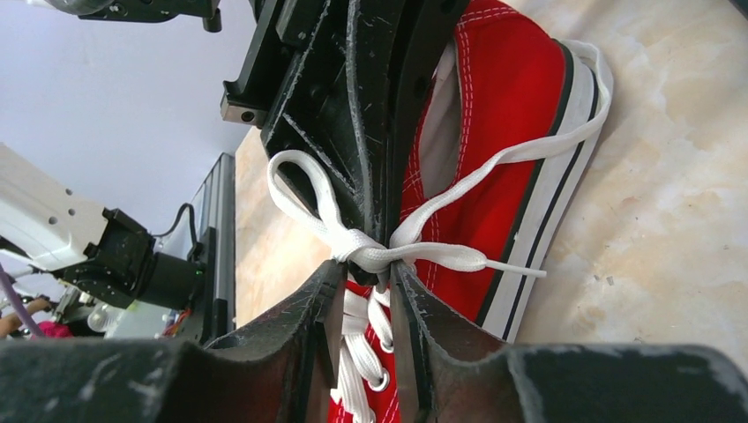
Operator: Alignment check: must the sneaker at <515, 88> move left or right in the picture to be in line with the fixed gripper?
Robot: left
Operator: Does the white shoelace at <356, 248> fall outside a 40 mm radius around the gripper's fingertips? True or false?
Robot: false
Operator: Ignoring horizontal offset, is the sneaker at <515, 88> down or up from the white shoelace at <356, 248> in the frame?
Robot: up
